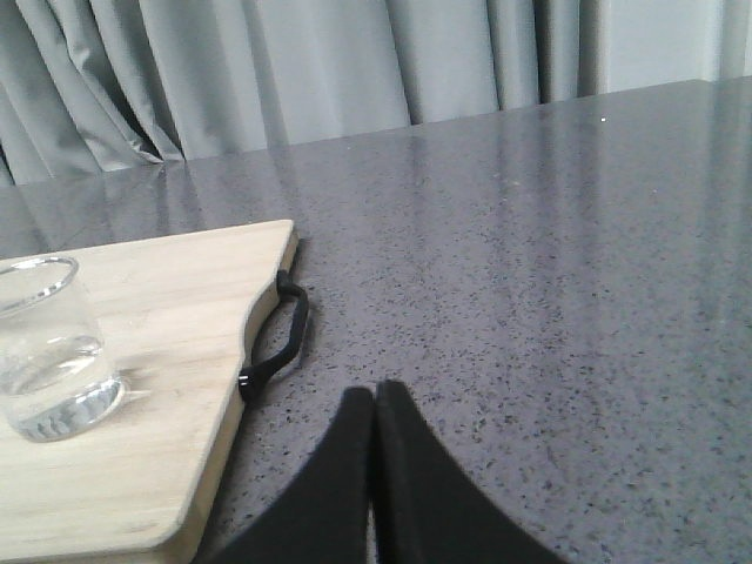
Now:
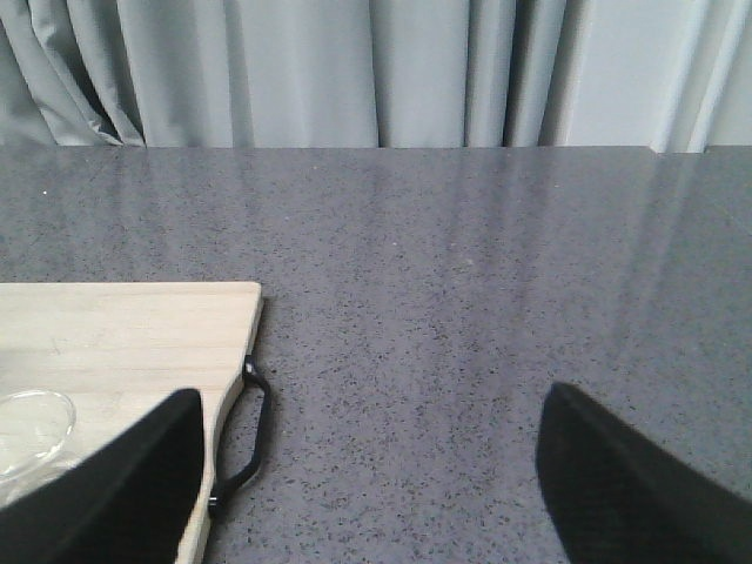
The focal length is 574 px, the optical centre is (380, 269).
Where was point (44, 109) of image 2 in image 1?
[88, 139]
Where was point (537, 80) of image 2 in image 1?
[565, 27]
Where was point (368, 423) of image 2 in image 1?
[416, 313]
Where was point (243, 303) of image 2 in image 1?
[274, 234]
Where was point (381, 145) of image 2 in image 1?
[413, 123]
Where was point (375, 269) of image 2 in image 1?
[414, 203]
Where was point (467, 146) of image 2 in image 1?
[502, 109]
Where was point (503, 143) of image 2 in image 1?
[541, 103]
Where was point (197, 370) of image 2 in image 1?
[227, 285]
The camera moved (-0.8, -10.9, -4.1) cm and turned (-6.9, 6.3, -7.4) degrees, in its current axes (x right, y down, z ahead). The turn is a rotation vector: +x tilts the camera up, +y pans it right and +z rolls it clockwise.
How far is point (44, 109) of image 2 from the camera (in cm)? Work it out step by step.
Same point in image 1: (88, 139)
Lens distortion: small
Without the rotation = (88, 139) rotated by (6.9, -6.3, 7.4) degrees = (16, 7)
Disparity in y = 7 − 109 = -102 px
Pixels from centre = 7 − 269 = -262 px
Depth = (focal length × move down − pixels from centre × move ahead) ÷ disparity = (574 × (-10.9) − (-262) × (-4.1)) ÷ (-102) = (-6256.6 − 1074.2) ÷ (-102) = -7330.8 ÷ (-102) = 71.9 cm
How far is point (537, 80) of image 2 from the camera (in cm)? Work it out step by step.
Same point in image 1: (565, 27)
Lens distortion: small
Without the rotation = (565, 27) rotated by (6.9, -6.3, 7.4) degrees = (540, -26)
Disparity in y = -26 − 80 = -106 px
Pixels from centre = -26 − 269 = -295 px
Depth = (focal length × move down − pixels from centre × move ahead) ÷ disparity = (574 × (-10.9) − (-295) × (-4.1)) ÷ (-106) = (-6256.6 − 1209.5) ÷ (-106) = -7466.1 ÷ (-106) = 70.4 cm
